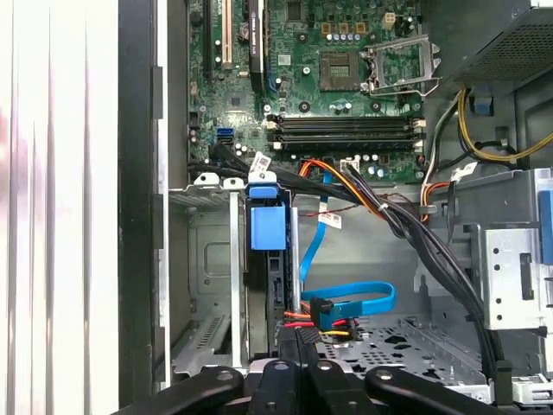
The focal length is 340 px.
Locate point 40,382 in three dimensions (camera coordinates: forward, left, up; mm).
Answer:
(355, 246, -178)

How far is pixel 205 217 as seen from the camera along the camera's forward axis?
362 mm

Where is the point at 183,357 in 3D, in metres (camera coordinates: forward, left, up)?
(0.232, 0.062, -0.099)

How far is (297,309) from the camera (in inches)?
8.56

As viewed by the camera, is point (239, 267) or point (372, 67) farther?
point (372, 67)

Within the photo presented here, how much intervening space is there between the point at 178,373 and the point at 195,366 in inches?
0.59

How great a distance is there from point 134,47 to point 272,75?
18.6 cm

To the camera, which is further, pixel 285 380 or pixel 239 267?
pixel 239 267

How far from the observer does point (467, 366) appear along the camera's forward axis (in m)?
0.23

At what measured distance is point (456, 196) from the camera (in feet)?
0.97

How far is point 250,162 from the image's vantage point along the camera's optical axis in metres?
0.35

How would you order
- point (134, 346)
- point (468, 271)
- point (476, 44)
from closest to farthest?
point (134, 346) → point (476, 44) → point (468, 271)

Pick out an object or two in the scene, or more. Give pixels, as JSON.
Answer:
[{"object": "blue cable", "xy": [366, 307]}]

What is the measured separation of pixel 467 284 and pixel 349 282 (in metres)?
0.14

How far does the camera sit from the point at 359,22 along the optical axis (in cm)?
35.7

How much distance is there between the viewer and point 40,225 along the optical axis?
0.36 meters

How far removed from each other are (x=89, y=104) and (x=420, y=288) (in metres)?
0.39

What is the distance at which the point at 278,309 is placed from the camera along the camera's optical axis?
214 millimetres
